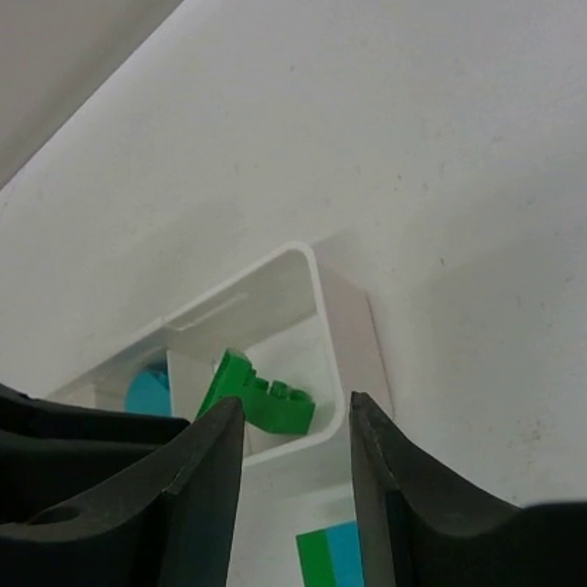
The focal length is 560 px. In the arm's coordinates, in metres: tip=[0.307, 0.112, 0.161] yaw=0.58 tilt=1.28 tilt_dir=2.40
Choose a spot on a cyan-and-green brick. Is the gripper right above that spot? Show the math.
Cyan-and-green brick: pixel (330, 550)
Where the gripper would land: (504, 449)
Gap right in the picture ~ -0.076 m
Gap up in the picture ~ -0.042 m
Picture right, in the arm's axes = (cos(yaw), sin(yaw)) = (cos(0.58), sin(0.58)) = (0.836, 0.548)
Picture up, in the arm's axes = (-sin(yaw), cos(yaw)) = (-0.548, 0.836)
Move = gap right * picture right + gap up * picture up = -0.076 * (0.836, 0.548) + (-0.042) * (-0.548, 0.836) = (-0.041, -0.077) m
Goal = tip + move = (0.307, 0.112) + (-0.041, -0.077) = (0.266, 0.035) m
Length of the move = sqrt((-0.041)**2 + (-0.077)**2) = 0.087 m
Lined up (within 0.02 m)? 0.087 >= 0.02, so no
